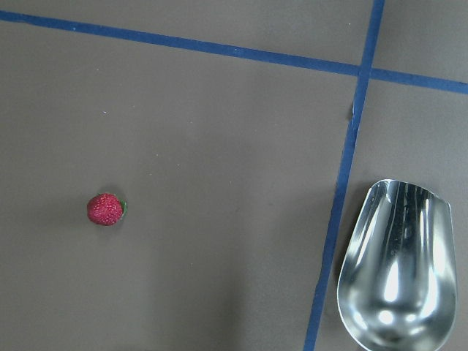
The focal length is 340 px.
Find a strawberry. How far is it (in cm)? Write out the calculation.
Location: (106, 208)
Opposite edges: (87, 209), (126, 209)
Span in the image = 126 − 87 = 39 px
Actual span ≈ 3.6 cm
Distance from the camera = focal length × actual span ÷ span in the image = 340 × 3.6 ÷ 39 = 31.4 cm
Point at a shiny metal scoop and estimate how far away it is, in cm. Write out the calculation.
Location: (397, 283)
Opposite edges: (342, 265), (454, 265)
Span in the image = 454 − 342 = 112 px
Actual span ≈ 9.4 cm
Distance from the camera = focal length × actual span ÷ span in the image = 340 × 9.4 ÷ 112 = 28.5 cm
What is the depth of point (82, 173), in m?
0.339
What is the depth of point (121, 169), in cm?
33.6
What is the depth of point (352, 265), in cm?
30.3
